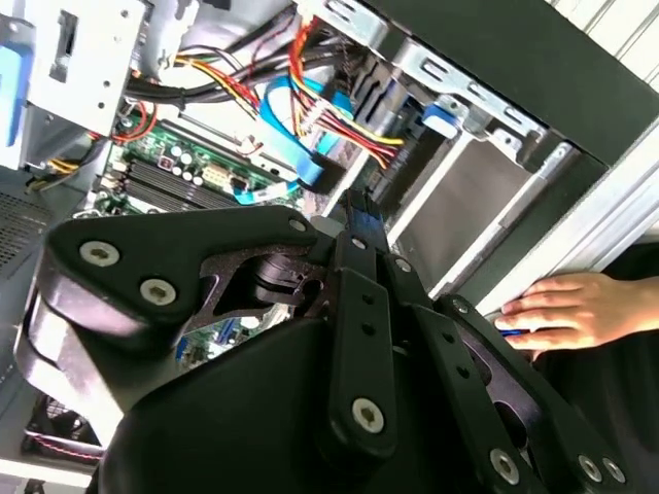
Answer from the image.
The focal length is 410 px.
A straight line from the surface at <465, 411> to the surface at <195, 236> would be 6.5 centimeters long.
Depth comparison of the surface at <380, 197> and the surface at <427, 302>: the farther is the surface at <380, 197>.
The surface at <380, 197> and the surface at <421, 175> sit about 2.5 centimeters from each other.
